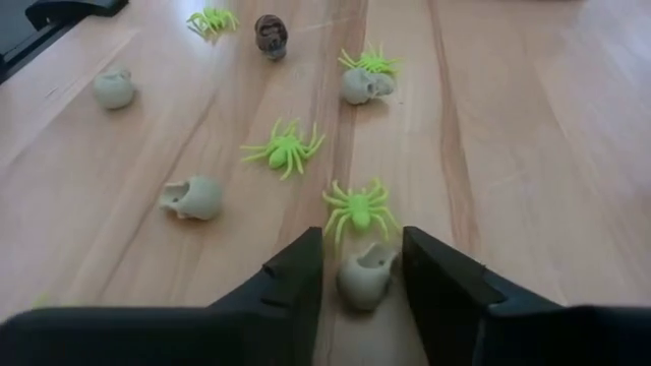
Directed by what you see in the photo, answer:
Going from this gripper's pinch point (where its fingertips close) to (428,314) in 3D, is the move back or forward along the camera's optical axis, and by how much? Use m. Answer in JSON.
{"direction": "back", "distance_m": 0.027}

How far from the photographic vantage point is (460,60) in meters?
0.182

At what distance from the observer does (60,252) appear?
110 millimetres

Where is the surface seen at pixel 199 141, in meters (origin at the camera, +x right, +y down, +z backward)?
(-0.055, -0.018, -0.142)

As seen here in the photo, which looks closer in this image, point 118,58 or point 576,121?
point 576,121

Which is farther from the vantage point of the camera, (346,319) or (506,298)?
(346,319)

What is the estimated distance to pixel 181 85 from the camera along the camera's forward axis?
165 mm

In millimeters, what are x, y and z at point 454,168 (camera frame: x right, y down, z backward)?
(52, -6, -134)

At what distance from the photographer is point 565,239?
0.115 m

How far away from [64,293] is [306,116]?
11.0cm

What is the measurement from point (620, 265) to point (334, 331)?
0.324 feet

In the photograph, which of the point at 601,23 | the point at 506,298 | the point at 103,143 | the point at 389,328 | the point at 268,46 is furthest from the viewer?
the point at 601,23

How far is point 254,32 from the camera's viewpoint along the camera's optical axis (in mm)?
180

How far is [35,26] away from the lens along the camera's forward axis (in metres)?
0.200

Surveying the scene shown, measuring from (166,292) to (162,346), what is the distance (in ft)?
0.245

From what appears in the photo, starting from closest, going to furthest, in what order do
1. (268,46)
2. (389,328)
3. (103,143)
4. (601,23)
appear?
(389,328)
(103,143)
(268,46)
(601,23)

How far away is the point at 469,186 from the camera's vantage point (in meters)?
0.129

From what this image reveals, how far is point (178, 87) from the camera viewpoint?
0.538ft

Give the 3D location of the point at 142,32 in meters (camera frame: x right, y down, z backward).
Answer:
(-0.112, -0.091, -0.197)

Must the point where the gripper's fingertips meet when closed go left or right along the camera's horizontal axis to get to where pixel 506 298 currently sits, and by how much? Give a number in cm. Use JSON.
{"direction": "right", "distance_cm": 2.2}

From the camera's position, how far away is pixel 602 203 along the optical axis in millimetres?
125

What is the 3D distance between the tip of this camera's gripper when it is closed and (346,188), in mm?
25

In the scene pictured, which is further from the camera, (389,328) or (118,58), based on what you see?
(118,58)

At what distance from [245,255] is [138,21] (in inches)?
7.14

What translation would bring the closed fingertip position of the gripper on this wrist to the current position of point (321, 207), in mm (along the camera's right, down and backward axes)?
(-13, -9, -13)

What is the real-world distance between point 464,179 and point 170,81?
149 millimetres
